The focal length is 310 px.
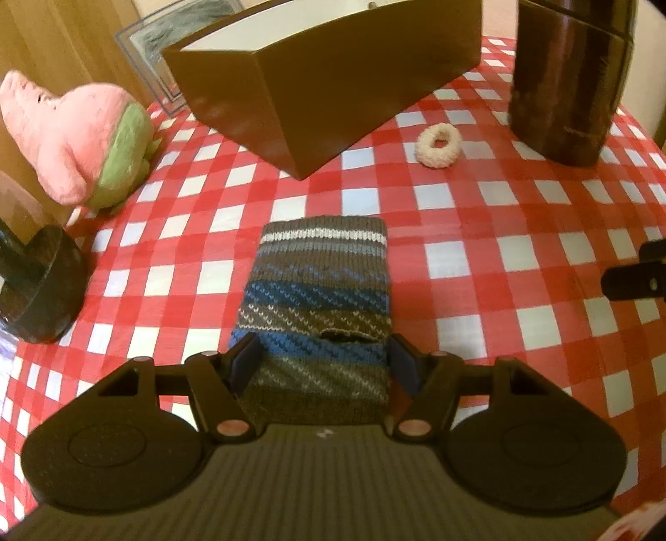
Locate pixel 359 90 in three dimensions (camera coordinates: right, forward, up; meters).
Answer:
(0.027, 0.230, 0.145)

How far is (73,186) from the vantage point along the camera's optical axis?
209 millimetres

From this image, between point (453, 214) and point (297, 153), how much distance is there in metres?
0.125

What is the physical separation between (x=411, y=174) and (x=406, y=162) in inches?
0.61

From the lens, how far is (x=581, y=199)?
0.191 meters

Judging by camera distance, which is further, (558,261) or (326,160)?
(326,160)

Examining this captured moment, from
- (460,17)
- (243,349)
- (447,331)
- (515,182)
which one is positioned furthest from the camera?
(460,17)

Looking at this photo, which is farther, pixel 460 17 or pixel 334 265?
pixel 460 17

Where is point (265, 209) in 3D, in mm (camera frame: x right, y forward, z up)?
(-49, 242, 44)

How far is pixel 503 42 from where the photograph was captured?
15.20 inches

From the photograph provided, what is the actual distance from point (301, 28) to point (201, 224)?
1.184ft

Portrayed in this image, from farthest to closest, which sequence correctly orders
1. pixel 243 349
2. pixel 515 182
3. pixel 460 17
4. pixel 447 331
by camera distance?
1. pixel 460 17
2. pixel 515 182
3. pixel 447 331
4. pixel 243 349

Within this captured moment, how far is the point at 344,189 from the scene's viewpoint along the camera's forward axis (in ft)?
0.779

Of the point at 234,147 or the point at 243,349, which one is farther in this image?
the point at 234,147

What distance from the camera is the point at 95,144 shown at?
0.757 ft

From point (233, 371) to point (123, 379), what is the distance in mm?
39

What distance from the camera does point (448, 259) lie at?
0.618 ft

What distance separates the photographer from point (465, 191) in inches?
8.45

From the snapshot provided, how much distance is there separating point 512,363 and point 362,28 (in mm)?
239

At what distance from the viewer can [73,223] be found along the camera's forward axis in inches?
12.18

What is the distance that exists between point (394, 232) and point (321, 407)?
0.410 feet

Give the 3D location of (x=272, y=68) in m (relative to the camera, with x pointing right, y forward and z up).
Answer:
(-0.036, 0.169, 0.127)

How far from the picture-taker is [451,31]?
25.3 centimetres
